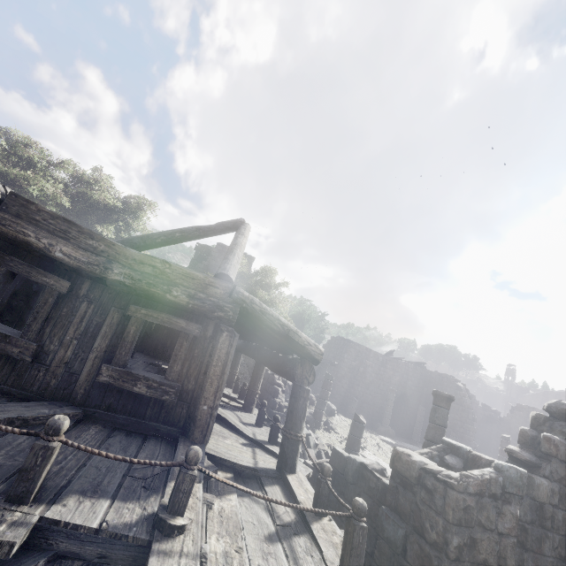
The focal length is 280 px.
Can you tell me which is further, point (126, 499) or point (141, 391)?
point (141, 391)

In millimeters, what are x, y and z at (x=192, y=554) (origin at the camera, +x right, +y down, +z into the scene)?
(-917, 2741, 2861)

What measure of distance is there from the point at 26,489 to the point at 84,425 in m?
1.96

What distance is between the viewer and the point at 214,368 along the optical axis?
5414mm

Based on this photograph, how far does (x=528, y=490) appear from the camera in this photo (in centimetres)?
520

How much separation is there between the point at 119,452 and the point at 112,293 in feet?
8.76

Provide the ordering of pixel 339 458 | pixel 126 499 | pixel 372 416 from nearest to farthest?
pixel 126 499 < pixel 339 458 < pixel 372 416

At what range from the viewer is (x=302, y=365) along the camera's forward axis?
6297mm

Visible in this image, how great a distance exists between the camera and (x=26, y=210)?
5109 millimetres

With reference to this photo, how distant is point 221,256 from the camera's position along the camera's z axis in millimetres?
29219

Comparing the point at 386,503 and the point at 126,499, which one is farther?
the point at 386,503

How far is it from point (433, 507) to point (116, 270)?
263 inches

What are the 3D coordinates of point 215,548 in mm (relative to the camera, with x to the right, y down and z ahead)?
(-783, 3076, 3275)

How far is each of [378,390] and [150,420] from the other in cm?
2611

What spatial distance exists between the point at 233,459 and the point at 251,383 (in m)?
4.77

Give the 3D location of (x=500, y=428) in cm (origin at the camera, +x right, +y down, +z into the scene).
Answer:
(2305, 1545, 3005)

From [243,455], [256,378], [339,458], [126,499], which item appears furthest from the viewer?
[256,378]

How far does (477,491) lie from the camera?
14.3ft

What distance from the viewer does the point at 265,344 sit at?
314 inches

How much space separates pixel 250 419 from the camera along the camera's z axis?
9.13 m

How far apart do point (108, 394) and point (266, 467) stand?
3339 millimetres

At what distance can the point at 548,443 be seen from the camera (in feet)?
18.2
